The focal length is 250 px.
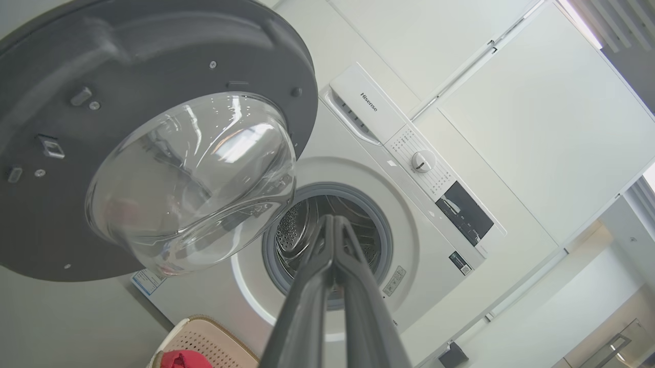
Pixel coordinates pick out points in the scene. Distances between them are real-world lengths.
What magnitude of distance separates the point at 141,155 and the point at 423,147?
0.532 m

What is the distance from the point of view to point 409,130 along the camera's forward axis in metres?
0.581

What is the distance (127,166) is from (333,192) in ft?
1.345

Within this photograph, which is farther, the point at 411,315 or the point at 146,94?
the point at 411,315

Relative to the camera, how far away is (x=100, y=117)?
18.2cm

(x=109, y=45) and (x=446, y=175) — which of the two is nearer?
(x=109, y=45)

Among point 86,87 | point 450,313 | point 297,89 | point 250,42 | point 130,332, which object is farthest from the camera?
point 450,313

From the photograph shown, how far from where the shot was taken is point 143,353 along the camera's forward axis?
539mm

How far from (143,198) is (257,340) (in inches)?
18.99

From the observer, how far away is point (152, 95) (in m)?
0.203

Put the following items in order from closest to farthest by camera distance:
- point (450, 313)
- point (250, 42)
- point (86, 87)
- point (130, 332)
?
1. point (86, 87)
2. point (250, 42)
3. point (130, 332)
4. point (450, 313)

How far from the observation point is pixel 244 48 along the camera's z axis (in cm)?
23.9

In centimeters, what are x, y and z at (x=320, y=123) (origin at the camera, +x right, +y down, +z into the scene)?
(-1.4, -12.5, 56.9)

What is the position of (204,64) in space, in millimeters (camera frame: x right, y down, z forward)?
(-106, -101, 218)

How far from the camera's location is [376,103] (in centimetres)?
57.5

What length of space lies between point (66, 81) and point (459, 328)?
1429 mm

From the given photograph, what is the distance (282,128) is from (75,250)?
26.7 cm

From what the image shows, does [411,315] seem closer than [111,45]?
No

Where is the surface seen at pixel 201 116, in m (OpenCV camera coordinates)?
(-0.125, -0.062, 0.252)

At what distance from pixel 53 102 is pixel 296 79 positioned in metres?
0.233

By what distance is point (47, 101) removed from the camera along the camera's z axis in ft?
0.497

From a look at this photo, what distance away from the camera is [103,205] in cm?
23.8

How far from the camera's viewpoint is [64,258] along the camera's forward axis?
25.0 cm
